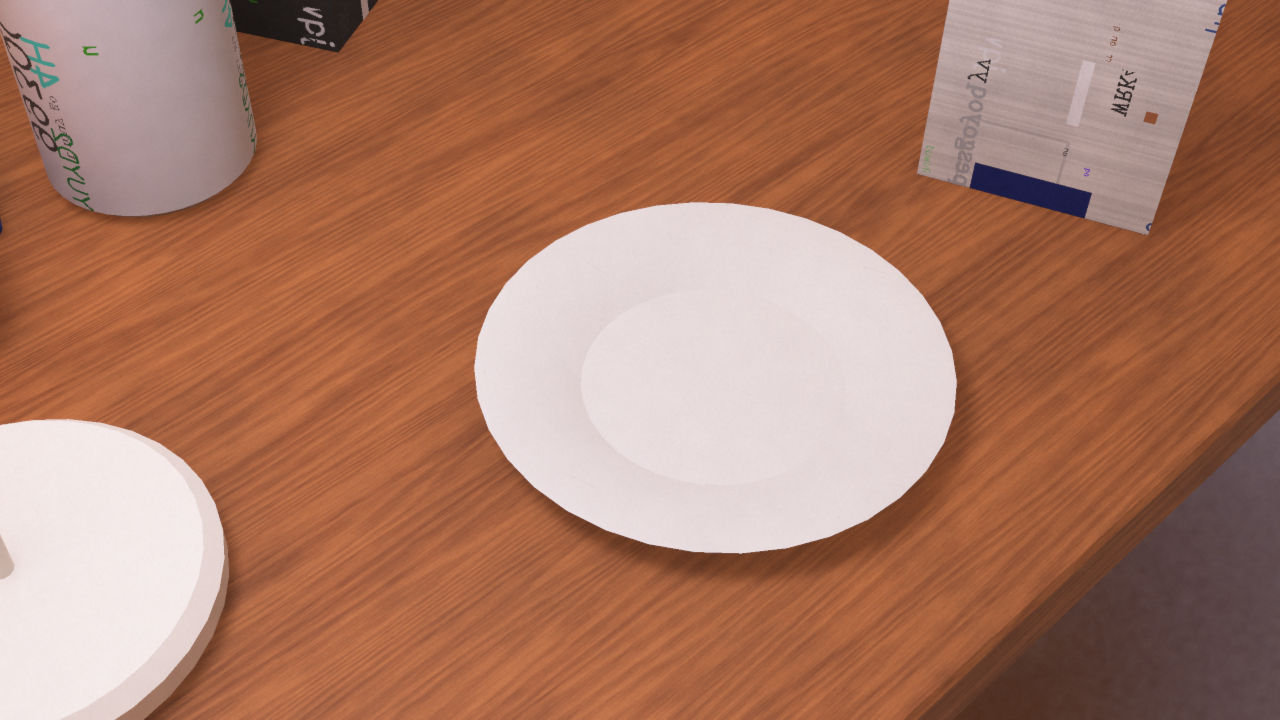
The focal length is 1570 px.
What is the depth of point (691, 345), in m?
0.526
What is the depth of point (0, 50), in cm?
64.0
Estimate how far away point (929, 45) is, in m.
0.655
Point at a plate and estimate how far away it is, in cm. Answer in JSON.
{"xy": [715, 377], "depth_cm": 51.6}
